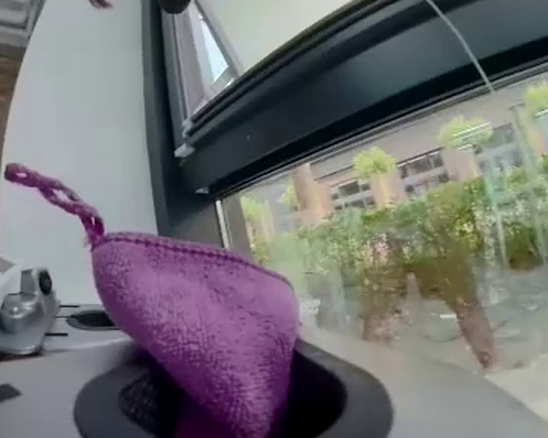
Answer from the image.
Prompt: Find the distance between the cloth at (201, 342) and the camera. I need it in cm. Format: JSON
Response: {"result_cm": 6.4}

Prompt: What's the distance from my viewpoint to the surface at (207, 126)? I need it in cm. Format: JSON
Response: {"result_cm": 32.3}

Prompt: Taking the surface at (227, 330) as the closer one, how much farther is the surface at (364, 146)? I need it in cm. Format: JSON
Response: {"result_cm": 22.6}

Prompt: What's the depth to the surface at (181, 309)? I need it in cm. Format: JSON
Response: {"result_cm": 6.7}

